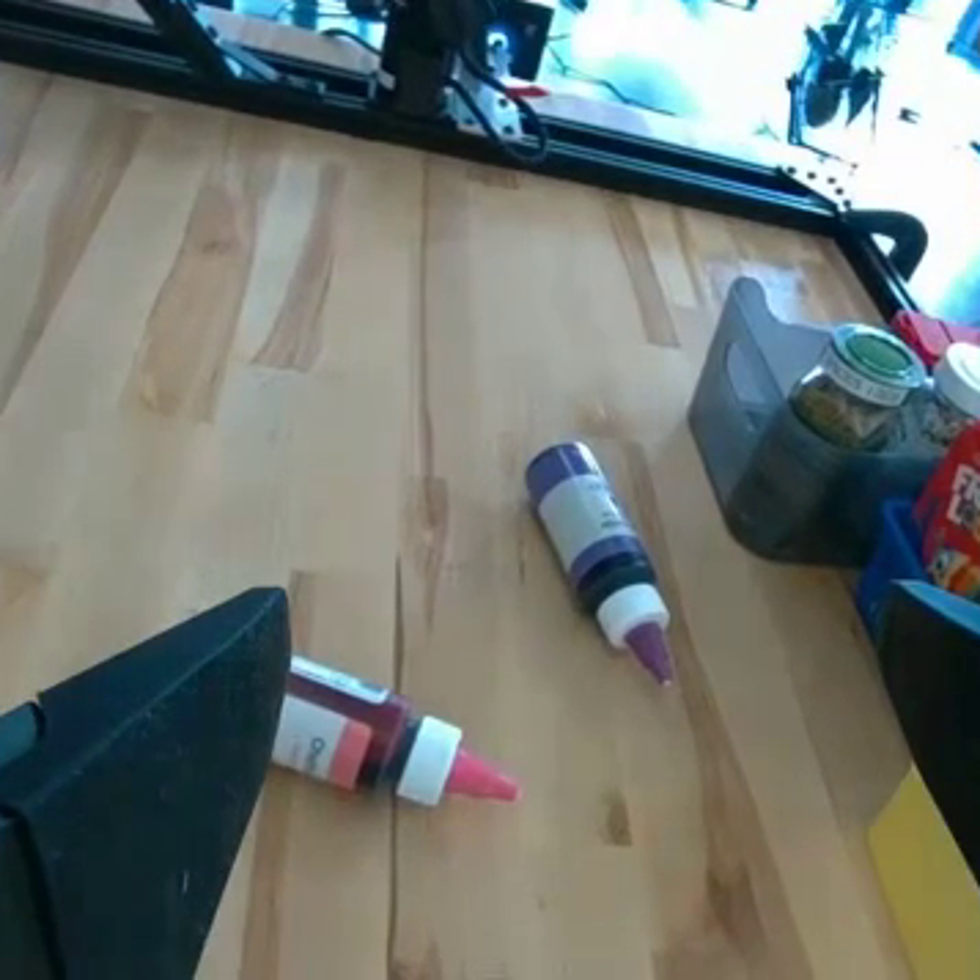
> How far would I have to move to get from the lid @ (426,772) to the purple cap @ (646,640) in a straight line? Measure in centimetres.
11.2 cm
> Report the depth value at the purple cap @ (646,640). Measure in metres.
0.364 m
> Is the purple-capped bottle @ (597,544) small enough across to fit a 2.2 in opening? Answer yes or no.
yes
